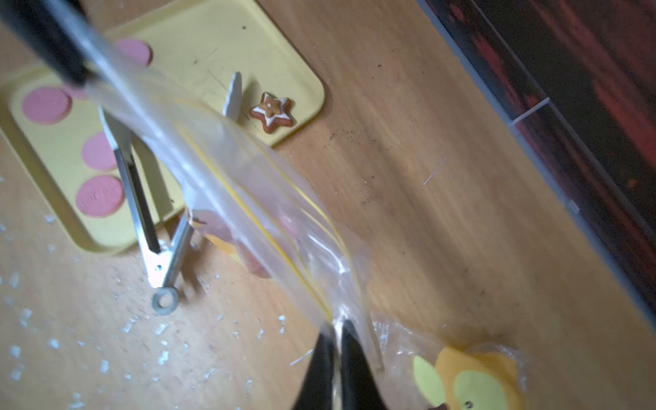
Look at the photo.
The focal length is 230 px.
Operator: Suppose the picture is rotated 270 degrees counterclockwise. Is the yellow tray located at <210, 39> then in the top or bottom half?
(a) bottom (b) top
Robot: (b) top
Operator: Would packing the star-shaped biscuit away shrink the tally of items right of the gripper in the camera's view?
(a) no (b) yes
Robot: (a) no
